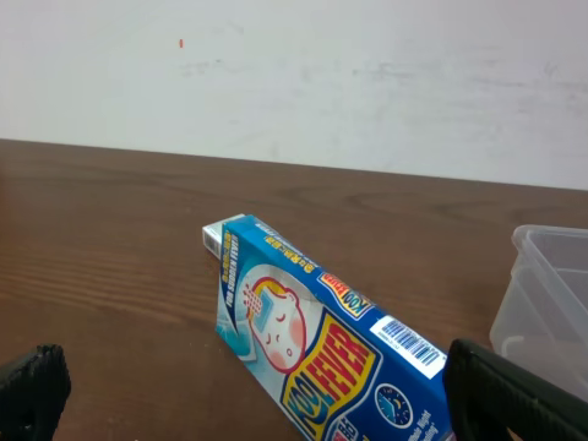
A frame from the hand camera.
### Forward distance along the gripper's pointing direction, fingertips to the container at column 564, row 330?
4.1 inches

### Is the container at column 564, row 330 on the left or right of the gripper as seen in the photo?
Right

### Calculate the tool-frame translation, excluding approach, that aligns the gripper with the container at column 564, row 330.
7.1 inches right; 3.2 inches down

